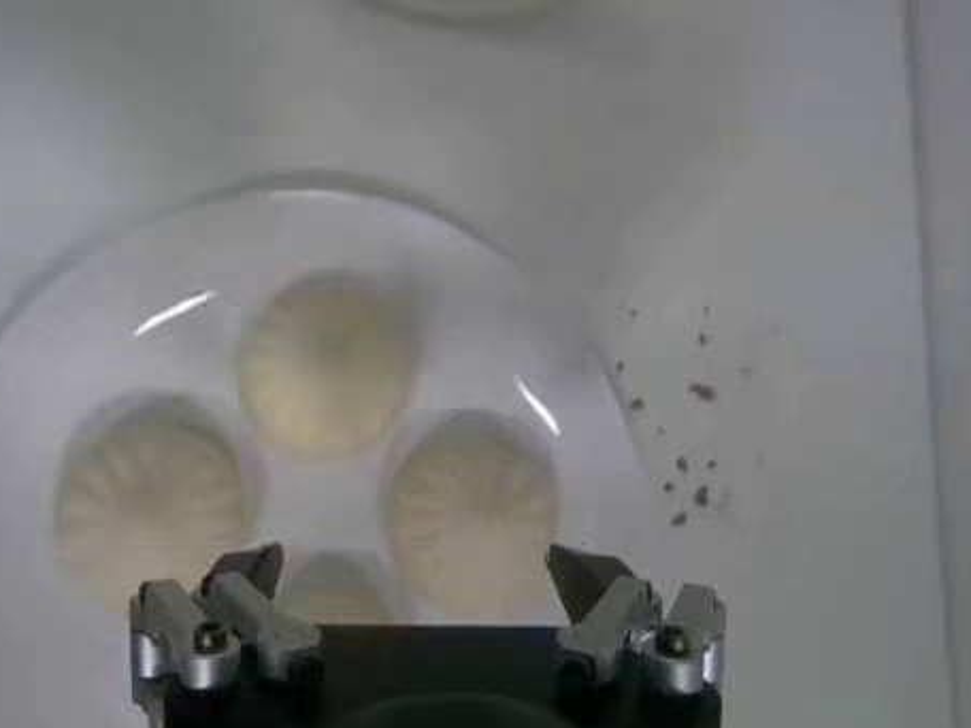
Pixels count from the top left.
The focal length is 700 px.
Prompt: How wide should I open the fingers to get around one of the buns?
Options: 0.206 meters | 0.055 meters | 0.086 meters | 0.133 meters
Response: 0.086 meters

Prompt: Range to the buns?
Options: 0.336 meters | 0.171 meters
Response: 0.336 meters

